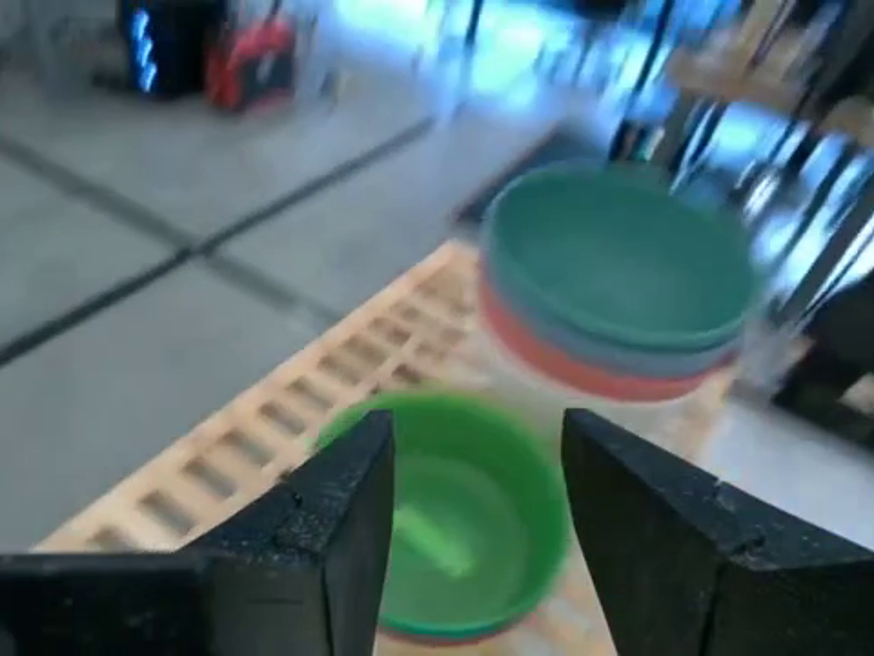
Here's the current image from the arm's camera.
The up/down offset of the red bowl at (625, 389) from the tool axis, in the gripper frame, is 7.3 centimeters down.
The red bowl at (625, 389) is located 21.1 centimeters from the end effector's fingertips.
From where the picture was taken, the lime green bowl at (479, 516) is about 28.3 centimeters away.
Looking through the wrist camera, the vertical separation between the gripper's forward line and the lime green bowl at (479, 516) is 12.4 centimeters down.
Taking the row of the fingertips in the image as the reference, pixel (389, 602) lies below it.
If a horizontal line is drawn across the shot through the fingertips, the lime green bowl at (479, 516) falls below it.
